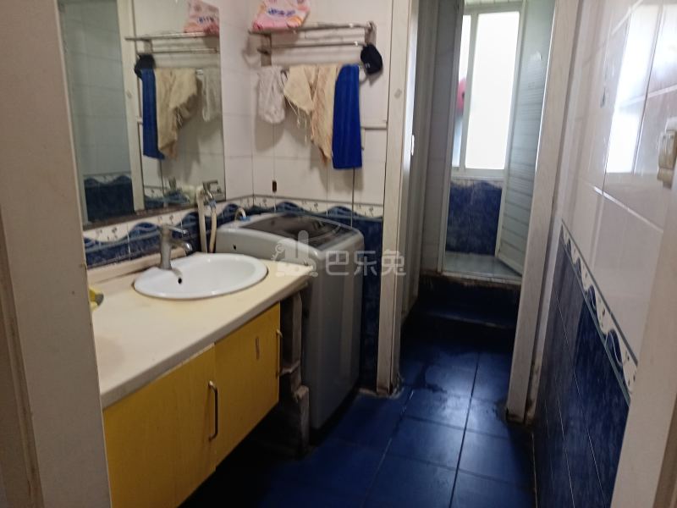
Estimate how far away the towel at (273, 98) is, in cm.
226.7
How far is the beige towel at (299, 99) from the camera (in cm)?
222.2
